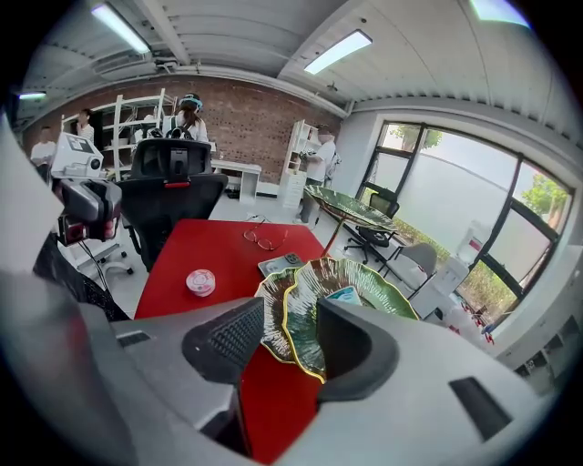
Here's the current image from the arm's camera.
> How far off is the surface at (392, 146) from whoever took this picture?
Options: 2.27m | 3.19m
2.27m
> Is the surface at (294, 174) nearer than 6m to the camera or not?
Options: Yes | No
Yes
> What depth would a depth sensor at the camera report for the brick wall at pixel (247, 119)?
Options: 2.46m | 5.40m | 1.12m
2.46m
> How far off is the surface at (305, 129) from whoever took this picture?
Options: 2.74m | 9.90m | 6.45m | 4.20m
2.74m
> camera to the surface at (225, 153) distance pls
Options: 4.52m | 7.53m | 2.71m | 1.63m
2.71m
